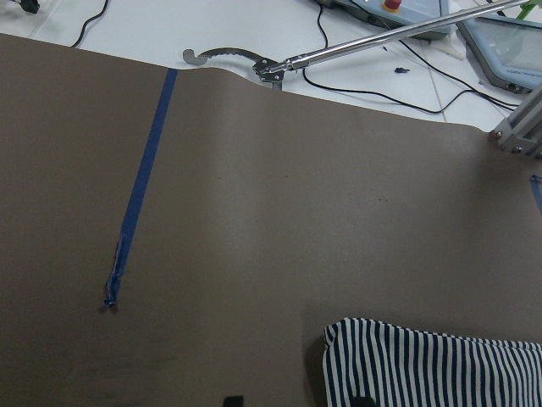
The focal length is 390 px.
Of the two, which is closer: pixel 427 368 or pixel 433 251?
pixel 427 368

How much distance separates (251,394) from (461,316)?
0.597 feet

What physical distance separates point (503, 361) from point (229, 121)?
0.991ft

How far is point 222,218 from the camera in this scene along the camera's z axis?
12.50 inches

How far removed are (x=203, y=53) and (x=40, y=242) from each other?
398 mm

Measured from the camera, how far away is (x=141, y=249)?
287mm

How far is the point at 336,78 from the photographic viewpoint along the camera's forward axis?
0.64 metres

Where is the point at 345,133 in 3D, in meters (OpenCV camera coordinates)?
(0.077, -0.074, 0.406)

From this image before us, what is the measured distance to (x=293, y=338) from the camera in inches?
10.88

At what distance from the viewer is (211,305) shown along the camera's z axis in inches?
10.86

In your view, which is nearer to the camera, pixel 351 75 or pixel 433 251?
pixel 433 251

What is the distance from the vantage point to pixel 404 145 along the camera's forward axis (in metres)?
0.42

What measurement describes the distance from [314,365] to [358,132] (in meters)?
0.24

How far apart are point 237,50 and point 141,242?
1.309 feet

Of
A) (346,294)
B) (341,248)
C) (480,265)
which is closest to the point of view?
(346,294)

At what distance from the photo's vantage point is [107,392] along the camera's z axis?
23.3cm

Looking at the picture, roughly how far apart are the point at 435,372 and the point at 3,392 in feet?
0.91

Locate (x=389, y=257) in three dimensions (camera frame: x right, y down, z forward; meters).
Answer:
(0.100, 0.043, 0.333)

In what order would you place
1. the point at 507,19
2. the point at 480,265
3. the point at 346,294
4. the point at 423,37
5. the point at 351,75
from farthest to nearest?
the point at 507,19 > the point at 423,37 > the point at 351,75 > the point at 480,265 > the point at 346,294

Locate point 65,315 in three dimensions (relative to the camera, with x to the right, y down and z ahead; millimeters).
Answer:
(-131, 70, 251)

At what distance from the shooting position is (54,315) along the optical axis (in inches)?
9.84

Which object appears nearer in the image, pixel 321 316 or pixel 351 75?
pixel 321 316

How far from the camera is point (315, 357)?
273mm
